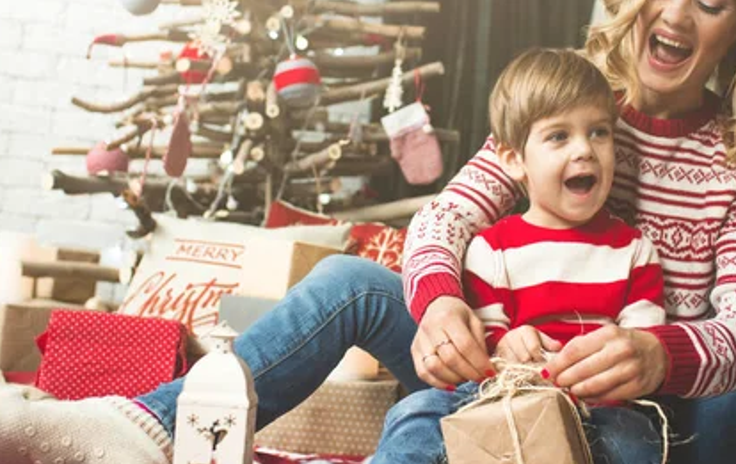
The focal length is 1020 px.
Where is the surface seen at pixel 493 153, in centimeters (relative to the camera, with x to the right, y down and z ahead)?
(19, -12, 153)

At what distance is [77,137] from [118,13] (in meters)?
0.49

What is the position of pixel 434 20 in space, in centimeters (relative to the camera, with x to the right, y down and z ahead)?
(23, -73, 347)

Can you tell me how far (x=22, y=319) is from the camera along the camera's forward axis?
249 centimetres

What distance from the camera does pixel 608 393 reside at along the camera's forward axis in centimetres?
112

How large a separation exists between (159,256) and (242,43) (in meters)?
0.76

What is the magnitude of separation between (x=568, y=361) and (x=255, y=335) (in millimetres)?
436

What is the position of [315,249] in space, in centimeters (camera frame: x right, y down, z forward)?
(-11, 4, 224)

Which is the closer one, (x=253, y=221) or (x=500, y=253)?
(x=500, y=253)

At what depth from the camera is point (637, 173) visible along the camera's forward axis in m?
1.49

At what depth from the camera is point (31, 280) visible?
289 centimetres

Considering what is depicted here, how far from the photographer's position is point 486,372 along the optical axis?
3.88 ft

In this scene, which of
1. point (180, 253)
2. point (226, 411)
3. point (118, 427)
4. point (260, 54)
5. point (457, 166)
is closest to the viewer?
point (226, 411)

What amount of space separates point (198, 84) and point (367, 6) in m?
0.54

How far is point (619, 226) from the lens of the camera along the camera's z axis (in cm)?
139

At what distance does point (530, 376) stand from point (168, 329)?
84 centimetres

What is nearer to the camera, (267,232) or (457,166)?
(267,232)

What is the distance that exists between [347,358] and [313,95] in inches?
37.4

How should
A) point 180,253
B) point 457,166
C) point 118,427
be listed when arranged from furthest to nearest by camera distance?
point 457,166, point 180,253, point 118,427

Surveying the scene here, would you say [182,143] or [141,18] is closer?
[182,143]

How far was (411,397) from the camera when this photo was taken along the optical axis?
129 cm

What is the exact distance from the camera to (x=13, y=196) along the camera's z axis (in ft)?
12.1

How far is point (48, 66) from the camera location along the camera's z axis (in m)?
3.72
